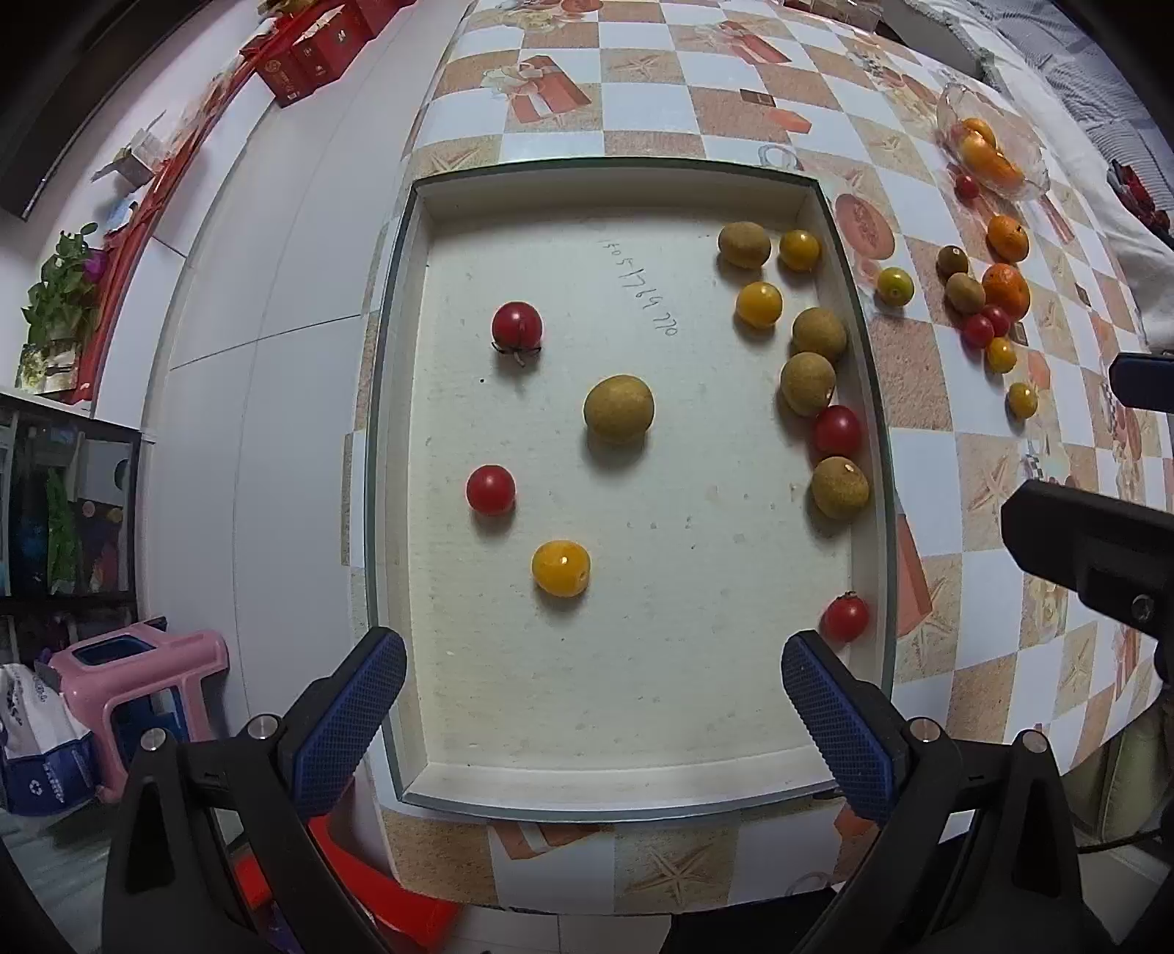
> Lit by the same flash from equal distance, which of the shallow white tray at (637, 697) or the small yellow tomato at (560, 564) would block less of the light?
the small yellow tomato
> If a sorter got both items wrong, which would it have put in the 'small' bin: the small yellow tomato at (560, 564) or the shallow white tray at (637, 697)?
the shallow white tray
